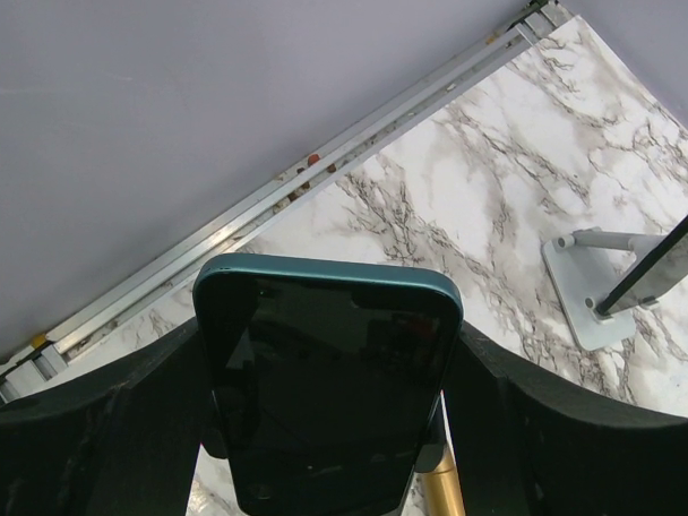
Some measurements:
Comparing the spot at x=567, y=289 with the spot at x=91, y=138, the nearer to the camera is the spot at x=91, y=138.
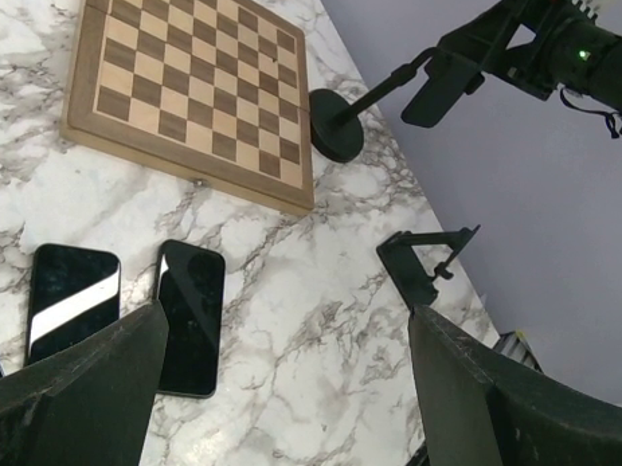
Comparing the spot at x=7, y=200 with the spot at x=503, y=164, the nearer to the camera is the spot at x=7, y=200.
